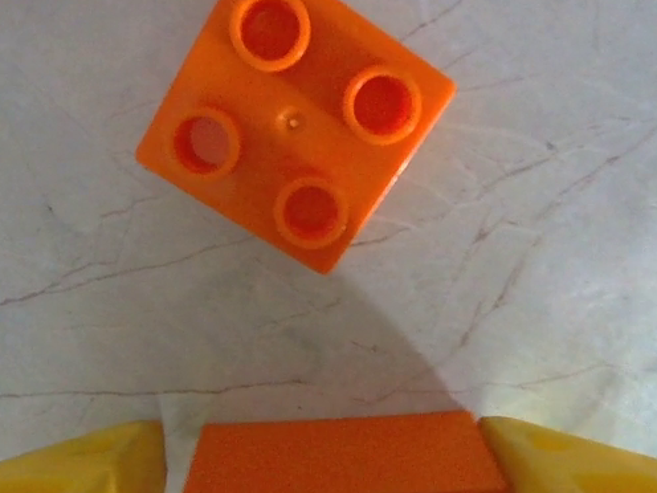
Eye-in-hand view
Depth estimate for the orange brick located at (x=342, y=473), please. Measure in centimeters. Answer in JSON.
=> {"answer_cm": 7.6}
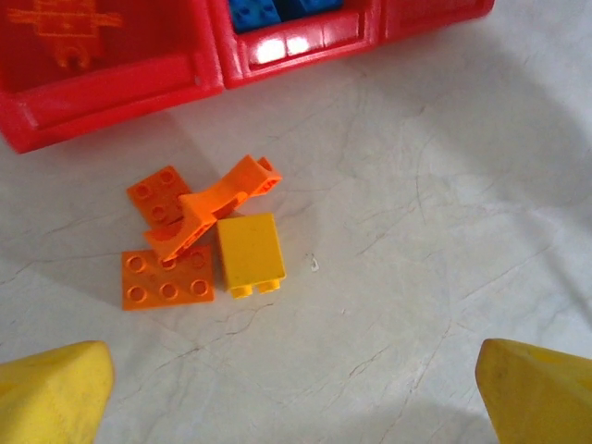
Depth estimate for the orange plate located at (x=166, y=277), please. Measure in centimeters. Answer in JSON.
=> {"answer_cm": 19.7}
